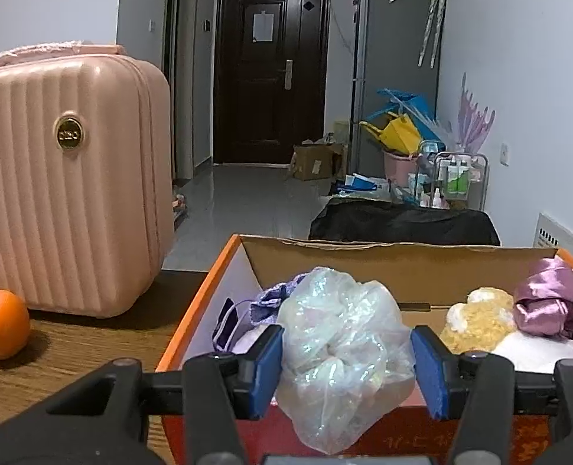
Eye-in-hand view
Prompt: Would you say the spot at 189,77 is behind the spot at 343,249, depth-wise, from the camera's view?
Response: yes

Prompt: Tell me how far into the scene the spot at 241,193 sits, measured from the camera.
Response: 3.63 m

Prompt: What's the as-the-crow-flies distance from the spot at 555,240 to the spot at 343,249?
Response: 1.08 m

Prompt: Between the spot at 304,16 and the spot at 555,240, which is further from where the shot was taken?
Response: the spot at 304,16

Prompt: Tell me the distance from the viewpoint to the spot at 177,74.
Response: 3.60 m

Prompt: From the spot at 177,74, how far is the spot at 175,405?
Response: 3.89 m

